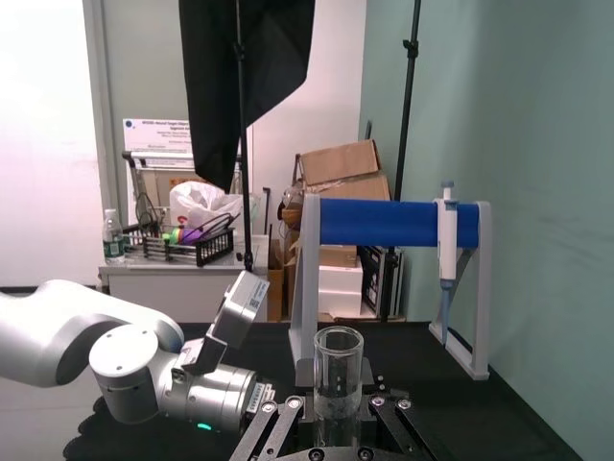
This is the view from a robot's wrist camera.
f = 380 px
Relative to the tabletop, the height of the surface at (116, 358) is 15.6 centimetres.
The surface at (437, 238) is 21.8 centimetres above the tabletop.
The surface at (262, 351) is 0.0 centimetres above the tabletop.
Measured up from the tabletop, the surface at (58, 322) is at 17.0 centimetres.
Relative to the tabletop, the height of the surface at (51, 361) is 14.3 centimetres.
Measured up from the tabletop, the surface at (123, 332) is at 16.7 centimetres.
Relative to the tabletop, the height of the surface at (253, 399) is 12.1 centimetres.
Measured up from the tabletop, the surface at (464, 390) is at 0.0 centimetres.
